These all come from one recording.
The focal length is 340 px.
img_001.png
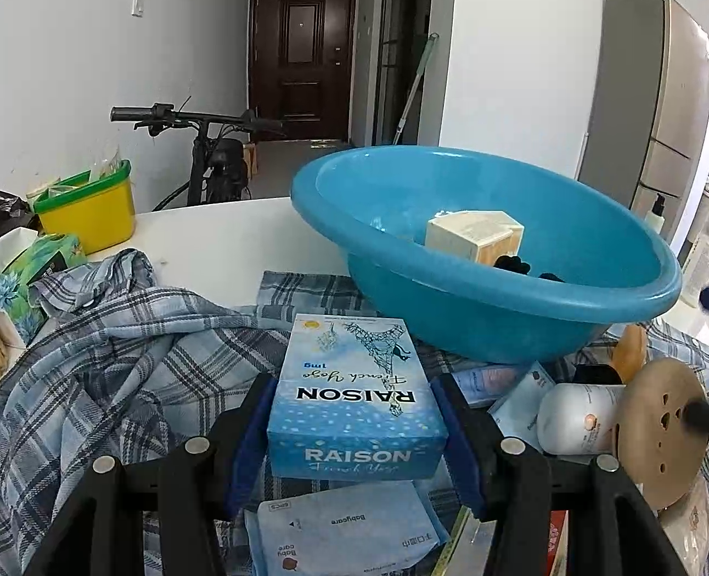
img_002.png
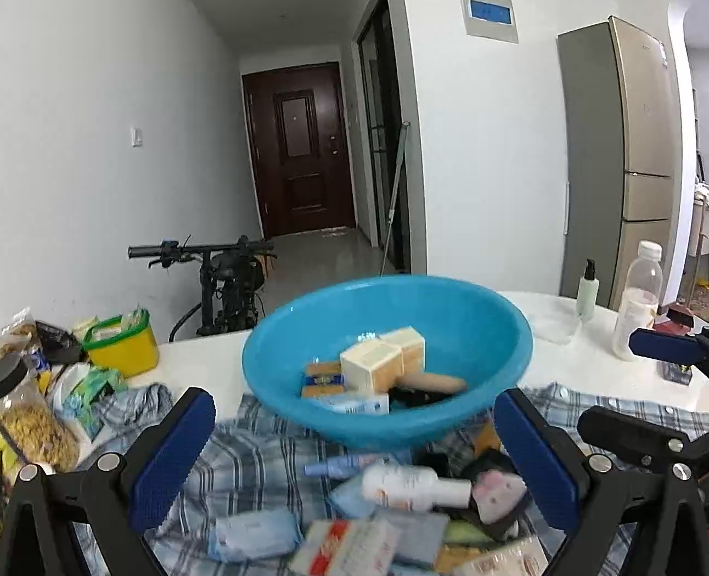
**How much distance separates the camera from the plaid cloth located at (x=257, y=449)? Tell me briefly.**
Roughly 0.338 m from the viewpoint.

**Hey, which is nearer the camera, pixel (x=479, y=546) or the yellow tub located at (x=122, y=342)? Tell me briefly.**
The nearer one is pixel (x=479, y=546).

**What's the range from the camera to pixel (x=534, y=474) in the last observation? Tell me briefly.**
0.075 m.

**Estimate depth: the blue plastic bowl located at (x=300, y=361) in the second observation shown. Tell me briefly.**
I'd say 0.469 m.

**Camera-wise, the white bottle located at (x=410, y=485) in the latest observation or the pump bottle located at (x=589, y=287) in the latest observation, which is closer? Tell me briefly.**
That's the white bottle.

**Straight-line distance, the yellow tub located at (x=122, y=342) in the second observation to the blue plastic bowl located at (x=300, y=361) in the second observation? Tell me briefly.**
Roughly 0.317 m.

